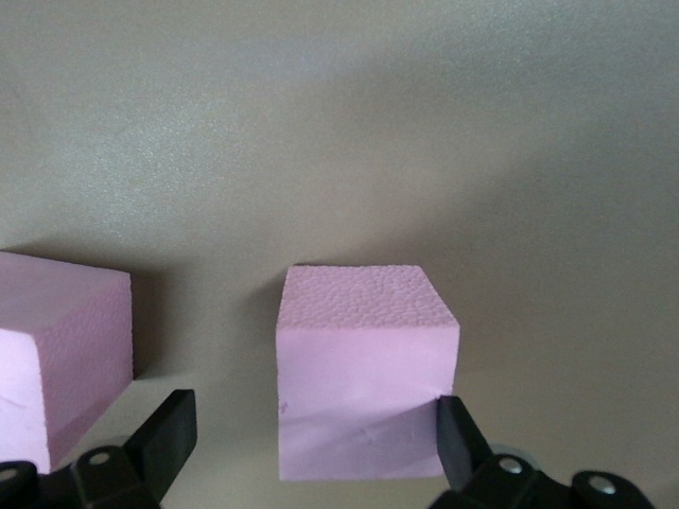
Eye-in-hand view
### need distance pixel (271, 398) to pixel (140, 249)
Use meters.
0.097 m

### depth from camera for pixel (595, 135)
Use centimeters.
16.9 cm

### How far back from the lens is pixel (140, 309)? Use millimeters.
195 mm

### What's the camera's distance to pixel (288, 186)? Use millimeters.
176 mm

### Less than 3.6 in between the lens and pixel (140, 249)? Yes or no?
no

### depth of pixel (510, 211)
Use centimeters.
17.9 cm

